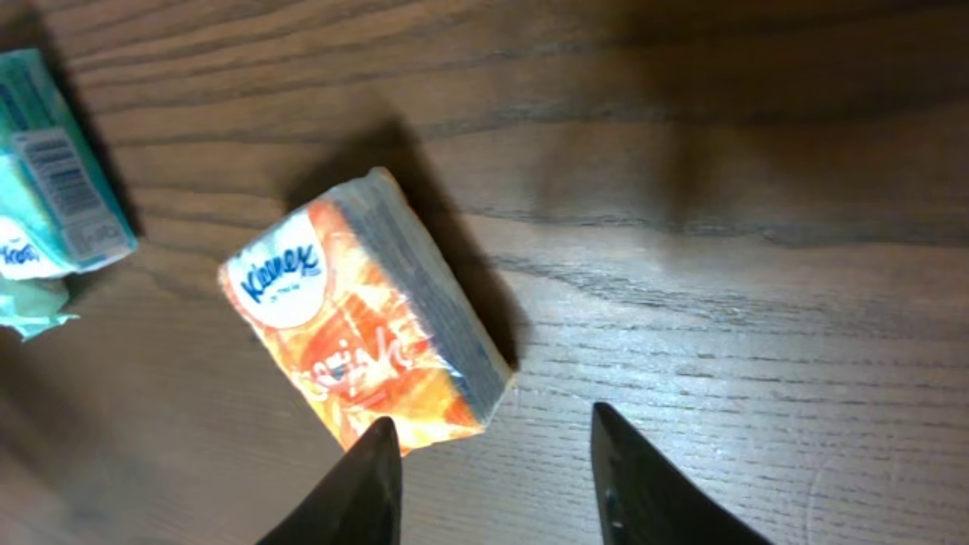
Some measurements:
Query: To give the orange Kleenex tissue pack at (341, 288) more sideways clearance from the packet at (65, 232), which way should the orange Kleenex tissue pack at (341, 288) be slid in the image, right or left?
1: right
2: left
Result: 1
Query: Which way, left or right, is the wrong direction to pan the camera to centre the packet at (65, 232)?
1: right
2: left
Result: 1
